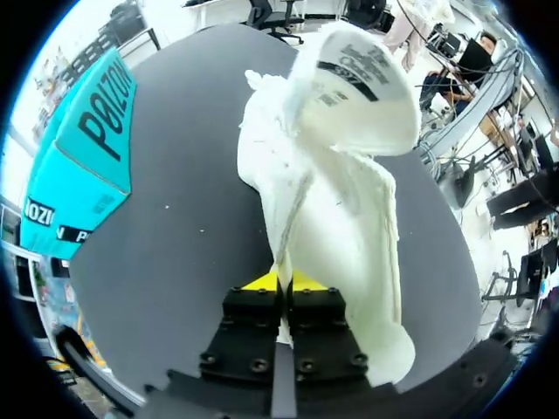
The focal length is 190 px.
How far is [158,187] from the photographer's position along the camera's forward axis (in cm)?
21.0

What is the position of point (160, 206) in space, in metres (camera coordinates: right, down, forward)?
(-0.160, 0.001, 0.202)

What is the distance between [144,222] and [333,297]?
242mm

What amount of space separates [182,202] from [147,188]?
2.84 inches

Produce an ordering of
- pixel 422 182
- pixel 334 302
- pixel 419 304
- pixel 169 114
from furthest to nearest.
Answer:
pixel 169 114 > pixel 422 182 > pixel 419 304 > pixel 334 302

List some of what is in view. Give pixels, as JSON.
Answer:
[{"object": "teal box", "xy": [83, 144]}, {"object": "shoe", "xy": [327, 201]}]

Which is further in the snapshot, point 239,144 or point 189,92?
point 189,92

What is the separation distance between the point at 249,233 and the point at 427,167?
1.06 m

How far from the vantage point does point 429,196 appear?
0.679 ft

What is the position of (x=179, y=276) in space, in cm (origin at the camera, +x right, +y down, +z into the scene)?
(-12.0, 8.2, 17.8)

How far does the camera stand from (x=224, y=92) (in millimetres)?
260

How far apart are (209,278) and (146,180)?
0.17 metres

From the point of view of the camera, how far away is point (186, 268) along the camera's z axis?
181 millimetres

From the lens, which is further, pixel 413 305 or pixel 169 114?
pixel 169 114

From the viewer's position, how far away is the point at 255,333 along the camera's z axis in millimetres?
63

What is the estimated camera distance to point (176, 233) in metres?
0.19

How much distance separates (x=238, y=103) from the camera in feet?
0.82

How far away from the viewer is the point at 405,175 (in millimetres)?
216
